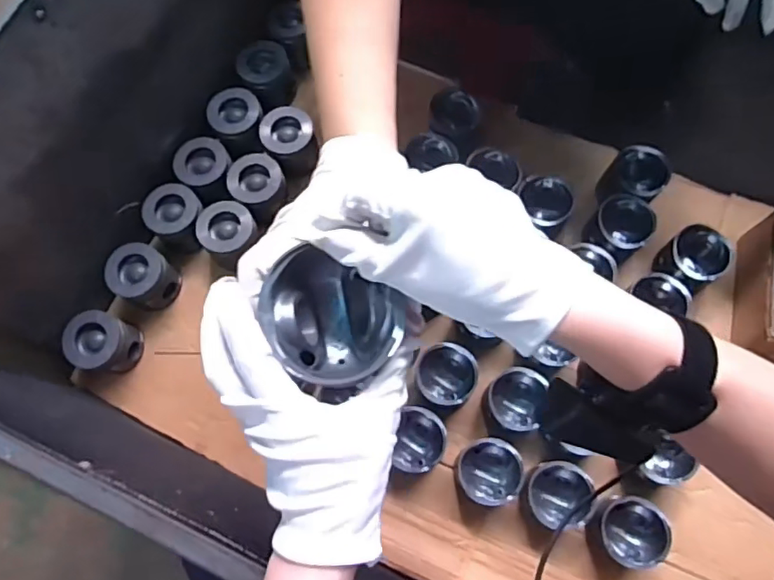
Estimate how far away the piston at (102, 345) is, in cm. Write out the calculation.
Edges: (60, 341), (143, 341)
Actual size ≈ 12.5 cm
Size in pixels = 143 - 60 = 83 px
Focal length ≈ 560 px
Distance = focal length · actual size / size in pixels = 560 · 12.5 / 83 = 84.3 cm
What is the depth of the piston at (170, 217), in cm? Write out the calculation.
Edges: (173, 182), (173, 250)
Actual size ≈ 10.8 cm
Size in pixels = 250 - 182 = 68 px
Distance = focal length · actual size / size in pixels = 560 · 10.8 / 68 = 88.9 cm
